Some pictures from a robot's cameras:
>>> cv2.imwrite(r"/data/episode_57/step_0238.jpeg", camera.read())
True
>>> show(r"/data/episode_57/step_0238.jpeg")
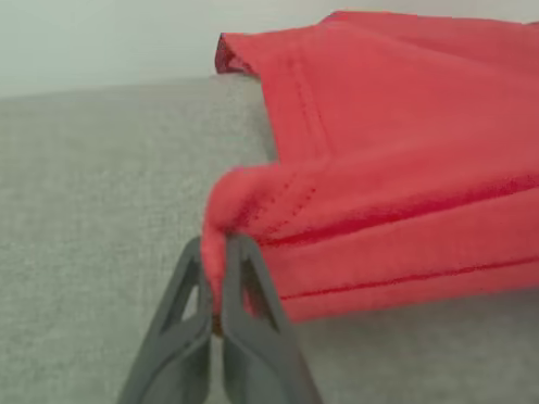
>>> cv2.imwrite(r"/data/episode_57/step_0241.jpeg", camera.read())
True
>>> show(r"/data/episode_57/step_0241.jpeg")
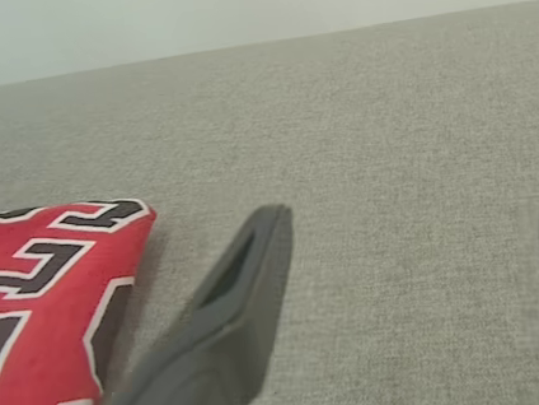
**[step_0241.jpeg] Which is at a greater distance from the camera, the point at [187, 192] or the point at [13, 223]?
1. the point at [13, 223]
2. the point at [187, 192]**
2.

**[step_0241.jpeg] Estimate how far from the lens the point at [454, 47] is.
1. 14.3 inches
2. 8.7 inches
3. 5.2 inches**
1.

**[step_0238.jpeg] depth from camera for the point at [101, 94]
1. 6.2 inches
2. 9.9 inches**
2.

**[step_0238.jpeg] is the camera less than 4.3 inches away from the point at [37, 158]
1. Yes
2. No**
2.

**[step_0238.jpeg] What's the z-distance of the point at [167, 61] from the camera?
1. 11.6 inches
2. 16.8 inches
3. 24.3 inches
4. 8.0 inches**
2.

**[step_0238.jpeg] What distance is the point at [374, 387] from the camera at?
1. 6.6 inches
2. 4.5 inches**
2.

